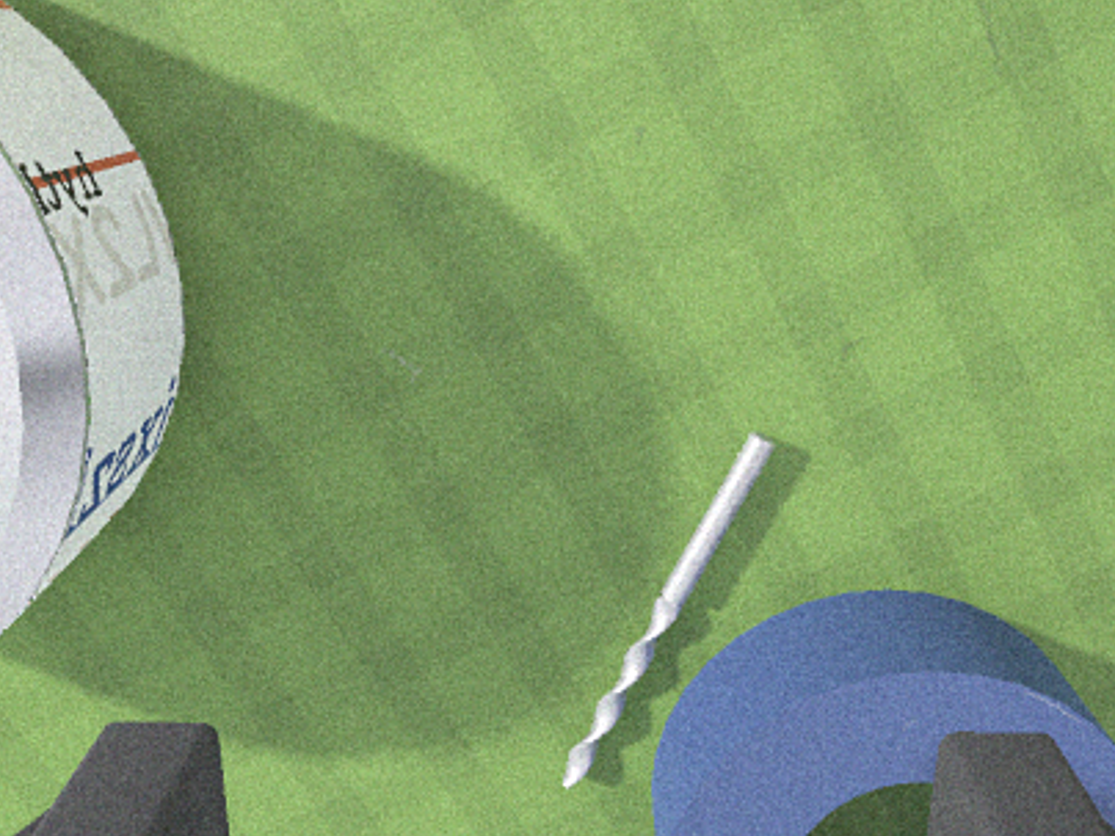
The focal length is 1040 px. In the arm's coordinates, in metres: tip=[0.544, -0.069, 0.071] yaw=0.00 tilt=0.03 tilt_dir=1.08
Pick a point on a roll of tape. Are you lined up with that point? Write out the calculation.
Roll of tape: at (862, 718)
Spot straight below the gripper: (575, 497)
Error right in the image ≈ 0.034 m
Error up in the image ≈ -0.020 m
Image right, in the arm's axes = (cos(yaw), sin(yaw)) = (cos(0.00), sin(0.00)) = (1.000, 0.000)
Image up, in the arm's axes = (-sin(yaw), cos(yaw)) = (0.000, 1.000)
Move = error right · image right + error up · image up = 0.034 · (1.000, 0.000) + (-0.020) · (0.000, 1.000) = (0.034, -0.020) m
Target = tip + move = (0.544, -0.069) + (0.034, -0.020) = (0.578, -0.089) m
Length of the move = √(0.034² + (-0.020)²) = 0.039 m
Lined up (within 0.02 m)? 0.039 ≥ 0.02, so no
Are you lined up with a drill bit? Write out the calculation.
Drill bit: at (674, 594)
Spot straight below the gripper: (575, 497)
Error right in the image ≈ 0.013 m
Error up in the image ≈ -0.012 m
Image right, in the arm's axes = (cos(yaw), sin(yaw)) = (cos(0.00), sin(0.00)) = (1.000, 0.000)
Image up, in the arm's axes = (-sin(yaw), cos(yaw)) = (0.000, 1.000)
Move = error right · image right + error up · image up = 0.013 · (1.000, 0.000) + (-0.012) · (0.000, 1.000) = (0.013, -0.012) m
Target = tip + move = (0.544, -0.069) + (0.013, -0.012) = (0.557, -0.081) m
Length of the move = √(0.013² + (-0.012)²) = 0.018 m
Lined up (within 0.02 m)? 0.018 < 0.02, so yes
